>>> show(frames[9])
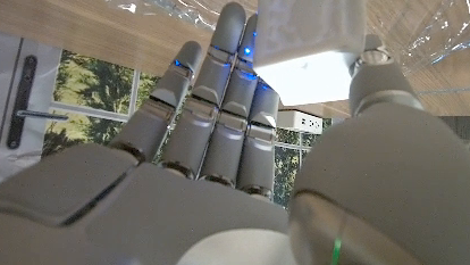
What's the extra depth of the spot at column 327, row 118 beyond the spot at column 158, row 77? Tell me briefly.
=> By about 30.4 centimeters.
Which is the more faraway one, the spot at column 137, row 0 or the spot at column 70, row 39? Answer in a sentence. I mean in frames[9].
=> I'd go with the spot at column 70, row 39.
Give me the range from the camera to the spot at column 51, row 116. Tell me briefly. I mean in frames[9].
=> About 40.2 centimeters from the camera.
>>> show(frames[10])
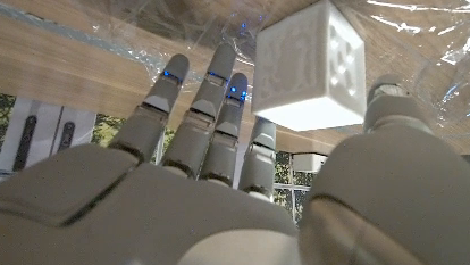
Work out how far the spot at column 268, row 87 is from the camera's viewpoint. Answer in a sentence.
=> It's about 14.6 centimeters away.
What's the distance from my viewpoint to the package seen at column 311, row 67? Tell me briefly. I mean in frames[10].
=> Estimated at 12.8 centimeters.
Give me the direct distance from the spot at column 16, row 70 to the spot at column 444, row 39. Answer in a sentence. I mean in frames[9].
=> My estimate is 52.6 centimeters.
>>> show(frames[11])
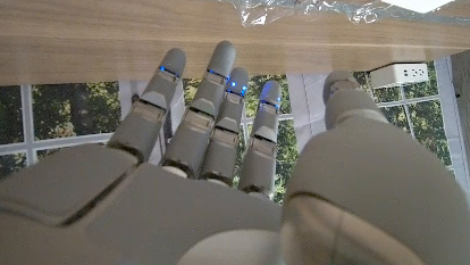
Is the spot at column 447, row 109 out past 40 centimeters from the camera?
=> yes
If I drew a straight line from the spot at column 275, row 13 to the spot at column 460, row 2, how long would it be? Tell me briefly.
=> Somewhere around 24.3 centimeters.
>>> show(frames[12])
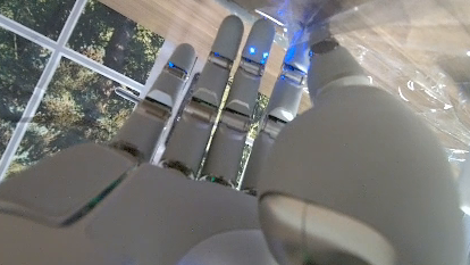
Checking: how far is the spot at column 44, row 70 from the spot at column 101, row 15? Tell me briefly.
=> Around 10.3 centimeters.
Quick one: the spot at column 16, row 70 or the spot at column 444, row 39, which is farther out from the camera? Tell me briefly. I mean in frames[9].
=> Looks like the spot at column 16, row 70.
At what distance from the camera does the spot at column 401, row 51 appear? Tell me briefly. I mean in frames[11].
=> Depth: 48.9 centimeters.
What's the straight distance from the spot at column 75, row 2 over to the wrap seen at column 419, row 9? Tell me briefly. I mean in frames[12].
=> Approximately 42.2 centimeters.
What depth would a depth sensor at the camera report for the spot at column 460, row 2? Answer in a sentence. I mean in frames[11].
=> It's 28.3 centimeters away.
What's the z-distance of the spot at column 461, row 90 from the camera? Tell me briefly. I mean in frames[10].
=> Estimated at 22.2 centimeters.
